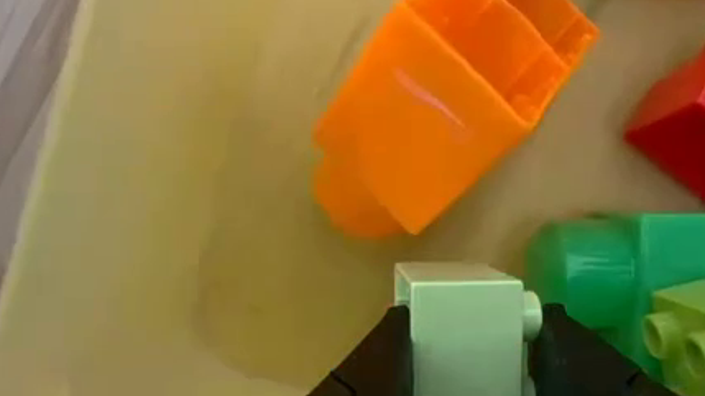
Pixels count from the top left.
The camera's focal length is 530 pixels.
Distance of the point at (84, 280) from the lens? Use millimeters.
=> 149 millimeters.
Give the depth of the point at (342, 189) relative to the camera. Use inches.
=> 5.0 inches.
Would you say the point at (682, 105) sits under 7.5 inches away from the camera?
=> Yep.
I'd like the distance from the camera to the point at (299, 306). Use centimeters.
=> 14.6 centimeters.
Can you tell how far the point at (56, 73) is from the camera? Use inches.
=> 5.9 inches.
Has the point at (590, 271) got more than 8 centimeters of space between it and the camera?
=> Yep.
